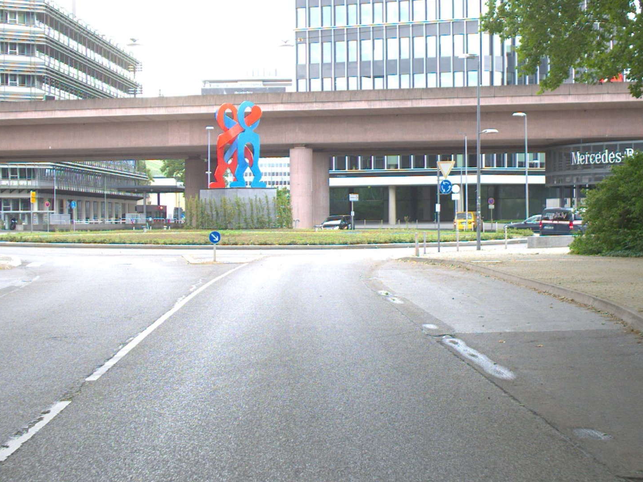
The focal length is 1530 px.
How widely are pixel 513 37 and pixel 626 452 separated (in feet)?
140

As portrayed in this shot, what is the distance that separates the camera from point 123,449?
10.0 metres

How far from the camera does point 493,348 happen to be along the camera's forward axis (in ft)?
62.2

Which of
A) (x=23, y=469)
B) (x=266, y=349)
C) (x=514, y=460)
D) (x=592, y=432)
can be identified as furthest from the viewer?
(x=266, y=349)

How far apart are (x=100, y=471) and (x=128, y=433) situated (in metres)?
1.64

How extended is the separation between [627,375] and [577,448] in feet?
16.5

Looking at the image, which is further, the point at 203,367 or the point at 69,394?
the point at 203,367

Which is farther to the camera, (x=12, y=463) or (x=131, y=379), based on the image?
(x=131, y=379)

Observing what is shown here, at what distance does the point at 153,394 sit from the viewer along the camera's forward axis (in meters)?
13.1

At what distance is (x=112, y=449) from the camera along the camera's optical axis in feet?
32.8

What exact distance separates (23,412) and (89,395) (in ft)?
3.94

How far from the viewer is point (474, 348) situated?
19173 millimetres

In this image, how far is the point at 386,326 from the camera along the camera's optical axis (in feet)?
73.8

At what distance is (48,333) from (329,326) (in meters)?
3.98

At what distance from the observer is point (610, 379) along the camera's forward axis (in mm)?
15055

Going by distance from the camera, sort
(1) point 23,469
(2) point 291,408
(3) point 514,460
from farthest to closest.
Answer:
(2) point 291,408 → (3) point 514,460 → (1) point 23,469

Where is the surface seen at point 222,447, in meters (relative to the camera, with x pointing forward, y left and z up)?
(10.15, 0.66, -1.36)

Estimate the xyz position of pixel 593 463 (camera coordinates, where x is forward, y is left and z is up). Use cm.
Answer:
(998, -176, -143)

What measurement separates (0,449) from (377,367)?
6721mm

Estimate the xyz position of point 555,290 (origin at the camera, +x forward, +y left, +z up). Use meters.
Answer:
(31.65, -4.83, -1.01)

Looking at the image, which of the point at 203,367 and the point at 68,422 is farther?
the point at 203,367

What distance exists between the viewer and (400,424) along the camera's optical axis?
11651 mm

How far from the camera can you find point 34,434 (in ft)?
35.1
